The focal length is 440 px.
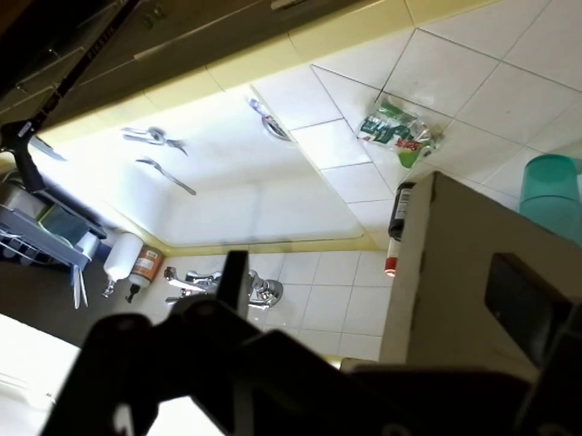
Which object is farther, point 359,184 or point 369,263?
point 369,263

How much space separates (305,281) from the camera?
105.2 cm

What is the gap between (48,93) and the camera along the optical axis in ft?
3.462

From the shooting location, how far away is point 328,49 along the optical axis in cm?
51.0

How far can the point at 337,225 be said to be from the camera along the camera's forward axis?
3.328ft

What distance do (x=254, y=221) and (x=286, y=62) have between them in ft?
2.038

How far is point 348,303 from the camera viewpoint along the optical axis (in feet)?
3.149

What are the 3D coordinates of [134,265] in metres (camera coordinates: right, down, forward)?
(-0.471, 0.144, 1.333)

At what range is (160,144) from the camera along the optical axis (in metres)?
1.017

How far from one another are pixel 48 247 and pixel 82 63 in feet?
1.838

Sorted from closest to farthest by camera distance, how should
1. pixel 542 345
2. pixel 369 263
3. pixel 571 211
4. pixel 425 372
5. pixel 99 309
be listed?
pixel 425 372 → pixel 542 345 → pixel 571 211 → pixel 369 263 → pixel 99 309

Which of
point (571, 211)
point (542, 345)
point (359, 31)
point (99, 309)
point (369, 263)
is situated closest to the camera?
point (542, 345)

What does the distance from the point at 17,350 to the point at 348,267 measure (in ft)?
3.275

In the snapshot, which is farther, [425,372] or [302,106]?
[302,106]

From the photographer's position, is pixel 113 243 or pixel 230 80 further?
pixel 113 243

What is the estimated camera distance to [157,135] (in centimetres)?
99.4

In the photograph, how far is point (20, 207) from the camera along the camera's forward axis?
1190 millimetres

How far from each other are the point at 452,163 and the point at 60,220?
1095mm

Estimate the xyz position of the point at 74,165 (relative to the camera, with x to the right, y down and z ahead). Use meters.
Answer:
(-0.558, -0.137, 1.139)

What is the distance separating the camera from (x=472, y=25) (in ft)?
1.568

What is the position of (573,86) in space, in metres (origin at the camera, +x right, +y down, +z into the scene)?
(0.325, -0.152, 0.518)

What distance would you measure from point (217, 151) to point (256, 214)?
205 mm

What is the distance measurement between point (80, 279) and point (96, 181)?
372 mm
